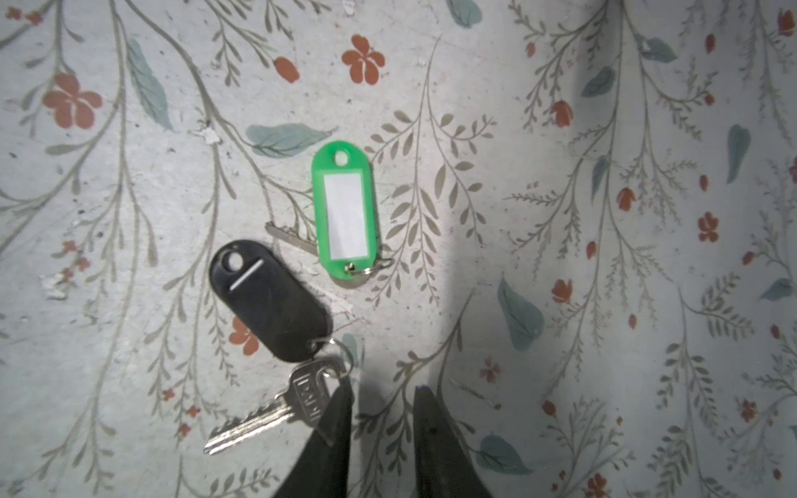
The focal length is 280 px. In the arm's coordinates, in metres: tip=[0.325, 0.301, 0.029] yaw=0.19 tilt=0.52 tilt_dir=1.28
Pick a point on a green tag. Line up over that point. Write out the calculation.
Green tag: pixel (345, 211)
Going straight down, the gripper lands at: (369, 376)
Gap right in the picture: about -0.010 m
Gap up in the picture: about 0.061 m
Picture right, in the arm's axes = (cos(yaw), sin(yaw)) = (cos(0.19), sin(0.19)) = (0.982, 0.189)
Picture up, in the arm's axes = (-sin(yaw), cos(yaw)) = (-0.189, 0.982)
Move = gap right * picture right + gap up * picture up = -0.010 * (0.982, 0.189) + 0.061 * (-0.189, 0.982) = (-0.021, 0.058) m
Target = tip + move = (0.325, 0.301) + (-0.021, 0.058) = (0.304, 0.359) m
Length of the move = sqrt((-0.021)^2 + 0.058^2) = 0.062 m
Lined up before the move (within 0.02 m)? 0.062 >= 0.02, so no
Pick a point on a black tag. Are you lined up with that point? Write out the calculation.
Black tag: pixel (269, 302)
Going straight down, the gripper lands at: (369, 376)
Gap right in the picture: about -0.037 m
Gap up in the picture: about 0.031 m
Picture right, in the arm's axes = (cos(yaw), sin(yaw)) = (cos(0.19), sin(0.19)) = (0.982, 0.189)
Picture up, in the arm's axes = (-sin(yaw), cos(yaw)) = (-0.189, 0.982)
Move = gap right * picture right + gap up * picture up = -0.037 * (0.982, 0.189) + 0.031 * (-0.189, 0.982) = (-0.042, 0.023) m
Target = tip + move = (0.325, 0.301) + (-0.042, 0.023) = (0.283, 0.324) m
Length of the move = sqrt((-0.042)^2 + 0.023^2) = 0.048 m
Lined up (within 0.02 m)? 0.048 >= 0.02, so no
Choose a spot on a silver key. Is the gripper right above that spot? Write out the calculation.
Silver key: pixel (267, 418)
Going straight down, the gripper lands at: (369, 376)
Gap right in the picture: about -0.038 m
Gap up in the picture: about -0.011 m
Picture right, in the arm's axes = (cos(yaw), sin(yaw)) = (cos(0.19), sin(0.19)) = (0.982, 0.189)
Picture up, in the arm's axes = (-sin(yaw), cos(yaw)) = (-0.189, 0.982)
Move = gap right * picture right + gap up * picture up = -0.038 * (0.982, 0.189) + (-0.011) * (-0.189, 0.982) = (-0.035, -0.018) m
Target = tip + move = (0.325, 0.301) + (-0.035, -0.018) = (0.290, 0.283) m
Length of the move = sqrt((-0.035)^2 + (-0.018)^2) = 0.039 m
Lined up (within 0.02 m)? 0.039 >= 0.02, so no
